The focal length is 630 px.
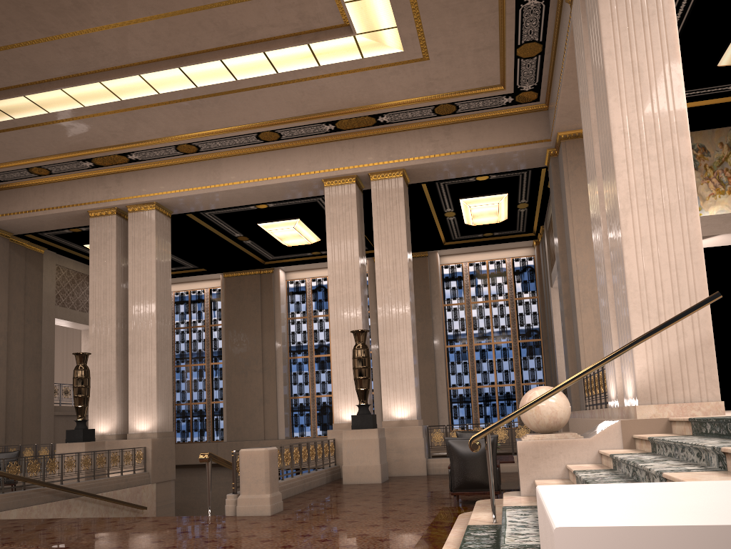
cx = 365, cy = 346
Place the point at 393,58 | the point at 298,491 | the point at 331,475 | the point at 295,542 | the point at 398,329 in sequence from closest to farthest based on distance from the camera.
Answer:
the point at 295,542 → the point at 298,491 → the point at 393,58 → the point at 331,475 → the point at 398,329

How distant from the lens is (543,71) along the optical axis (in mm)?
11428

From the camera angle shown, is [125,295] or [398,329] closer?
[398,329]

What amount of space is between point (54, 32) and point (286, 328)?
40.3 feet

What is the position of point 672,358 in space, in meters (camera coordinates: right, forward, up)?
(2.82, 5.78, -0.11)

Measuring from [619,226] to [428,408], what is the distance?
44.7 feet

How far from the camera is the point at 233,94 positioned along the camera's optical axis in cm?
1185

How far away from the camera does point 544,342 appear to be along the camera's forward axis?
18.8 meters

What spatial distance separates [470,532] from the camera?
4.97 meters

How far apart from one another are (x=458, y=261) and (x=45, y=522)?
49.2 ft

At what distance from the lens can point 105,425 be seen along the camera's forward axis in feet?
46.6

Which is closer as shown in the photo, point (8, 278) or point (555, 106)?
point (555, 106)

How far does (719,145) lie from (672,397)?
860 cm

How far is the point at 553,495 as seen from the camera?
5.93ft

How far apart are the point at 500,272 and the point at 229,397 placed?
9706 mm

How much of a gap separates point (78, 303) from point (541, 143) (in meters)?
14.1

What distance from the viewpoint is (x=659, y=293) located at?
5866 mm

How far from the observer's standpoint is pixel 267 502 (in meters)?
7.66

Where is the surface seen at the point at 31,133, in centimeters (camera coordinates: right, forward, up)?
(-688, 1296, 439)

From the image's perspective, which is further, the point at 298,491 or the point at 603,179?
the point at 298,491

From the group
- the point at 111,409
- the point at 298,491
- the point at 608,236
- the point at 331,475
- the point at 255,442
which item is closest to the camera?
the point at 608,236

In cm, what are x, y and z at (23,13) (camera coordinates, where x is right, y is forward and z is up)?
(-516, 950, 503)

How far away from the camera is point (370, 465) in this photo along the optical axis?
1115 centimetres
